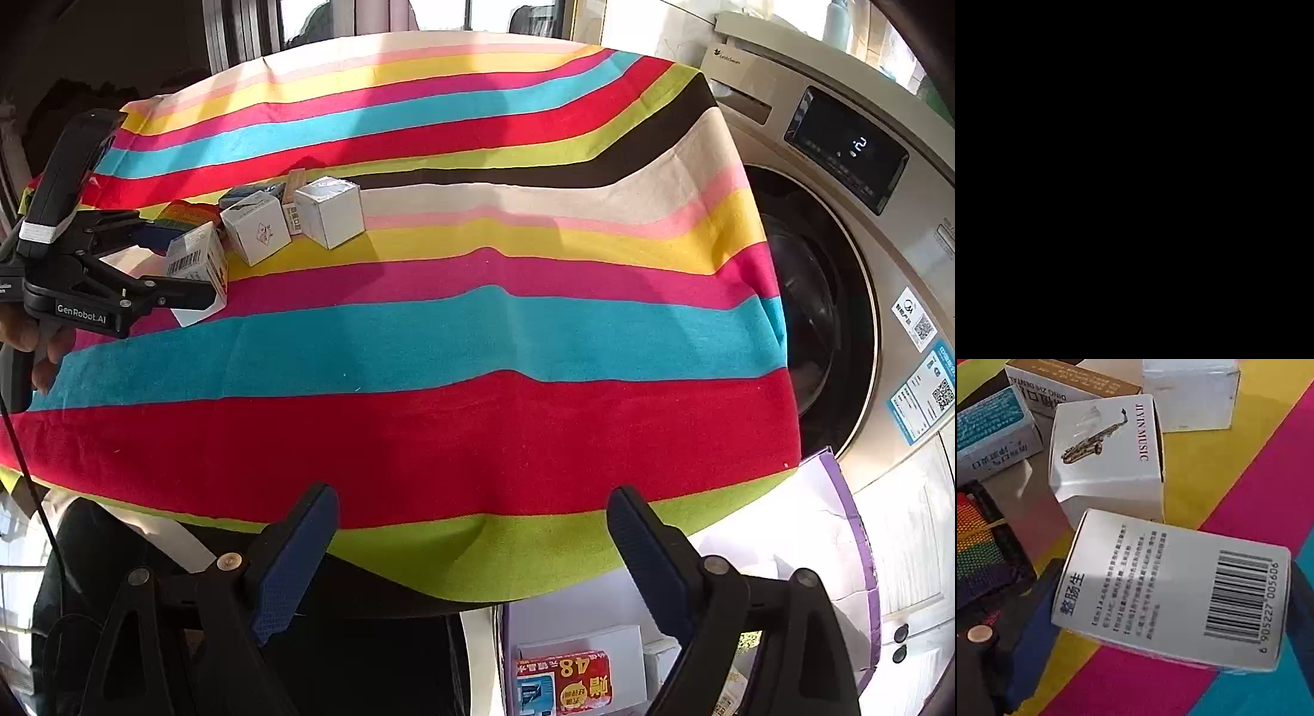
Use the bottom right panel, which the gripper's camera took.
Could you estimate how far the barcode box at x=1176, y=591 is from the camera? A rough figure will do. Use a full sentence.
The barcode box at x=1176, y=591 is at a depth of 10 centimeters.
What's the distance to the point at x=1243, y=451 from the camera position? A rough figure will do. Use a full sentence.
From where the picture was taken, the point at x=1243, y=451 is about 16 centimeters away.
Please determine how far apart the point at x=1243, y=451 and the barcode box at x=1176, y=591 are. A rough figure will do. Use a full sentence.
The vector from the point at x=1243, y=451 to the barcode box at x=1176, y=591 has a length of 10 centimeters.
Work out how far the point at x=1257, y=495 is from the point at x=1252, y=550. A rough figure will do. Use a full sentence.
Measured in 3D, the distance from the point at x=1257, y=495 to the point at x=1252, y=550 is 6 centimeters.
